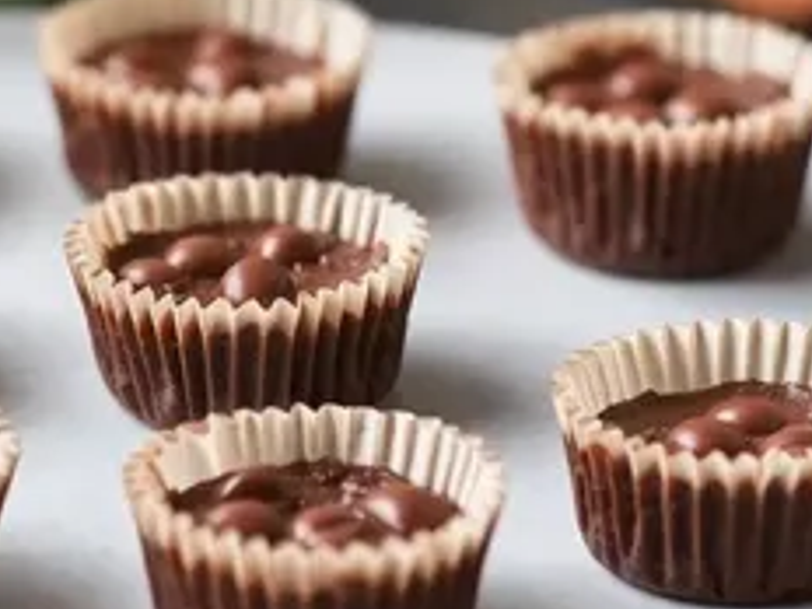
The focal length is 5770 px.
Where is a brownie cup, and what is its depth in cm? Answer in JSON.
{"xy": [316, 544], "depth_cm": 80.5}
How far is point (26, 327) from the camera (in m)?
0.910
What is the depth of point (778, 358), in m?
0.865
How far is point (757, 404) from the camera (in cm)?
84.3
